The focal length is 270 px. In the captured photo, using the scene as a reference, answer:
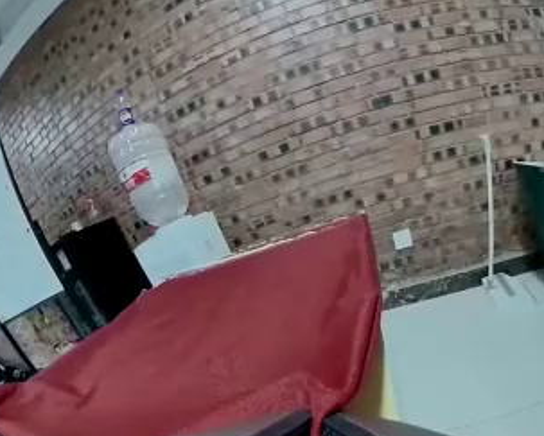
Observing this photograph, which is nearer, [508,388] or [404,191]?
[508,388]

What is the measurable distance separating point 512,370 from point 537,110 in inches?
48.03

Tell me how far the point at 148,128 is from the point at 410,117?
44.71 inches

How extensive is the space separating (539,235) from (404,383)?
1.06 m

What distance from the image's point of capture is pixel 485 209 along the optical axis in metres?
1.12

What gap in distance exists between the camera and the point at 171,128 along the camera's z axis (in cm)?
140.0

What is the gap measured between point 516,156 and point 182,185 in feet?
5.21

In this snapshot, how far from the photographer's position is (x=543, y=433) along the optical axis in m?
0.40

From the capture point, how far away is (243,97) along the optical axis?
1283 mm

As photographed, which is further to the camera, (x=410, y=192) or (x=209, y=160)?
(x=209, y=160)

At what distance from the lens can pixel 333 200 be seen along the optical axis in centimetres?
130.7

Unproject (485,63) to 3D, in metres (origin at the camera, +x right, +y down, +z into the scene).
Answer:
(0.921, -0.764, 0.977)

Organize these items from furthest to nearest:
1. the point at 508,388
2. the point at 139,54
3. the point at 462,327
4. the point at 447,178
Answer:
the point at 139,54 > the point at 447,178 > the point at 462,327 > the point at 508,388

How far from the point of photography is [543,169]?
2.380 feet

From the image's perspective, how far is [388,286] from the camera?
1.35 m

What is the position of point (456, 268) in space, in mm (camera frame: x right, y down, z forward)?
(982, 236, 1230)

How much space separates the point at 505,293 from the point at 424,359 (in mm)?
558

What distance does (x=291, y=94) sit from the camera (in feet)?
4.04

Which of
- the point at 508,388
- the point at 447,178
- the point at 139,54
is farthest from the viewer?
the point at 139,54

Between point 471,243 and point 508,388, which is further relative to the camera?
point 471,243

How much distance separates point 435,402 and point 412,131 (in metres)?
1.15

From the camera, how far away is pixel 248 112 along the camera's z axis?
1296 mm

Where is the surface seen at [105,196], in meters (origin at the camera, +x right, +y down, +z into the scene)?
(-1.013, -0.160, 1.601)
